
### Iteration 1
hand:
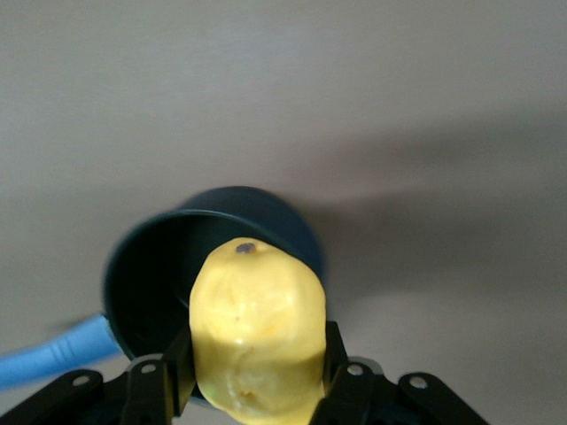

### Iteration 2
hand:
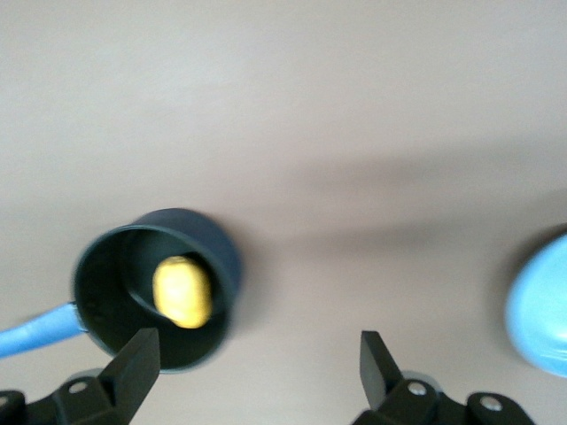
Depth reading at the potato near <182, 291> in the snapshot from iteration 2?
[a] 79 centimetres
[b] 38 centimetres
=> b
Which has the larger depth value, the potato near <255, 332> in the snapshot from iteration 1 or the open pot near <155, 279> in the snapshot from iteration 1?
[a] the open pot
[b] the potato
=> a
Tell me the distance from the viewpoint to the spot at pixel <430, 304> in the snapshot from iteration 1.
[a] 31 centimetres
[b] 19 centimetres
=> a
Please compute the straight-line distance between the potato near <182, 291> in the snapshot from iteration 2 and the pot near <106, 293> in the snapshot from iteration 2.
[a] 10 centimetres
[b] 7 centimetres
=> a
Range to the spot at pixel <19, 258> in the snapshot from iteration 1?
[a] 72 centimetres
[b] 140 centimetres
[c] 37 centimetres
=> c
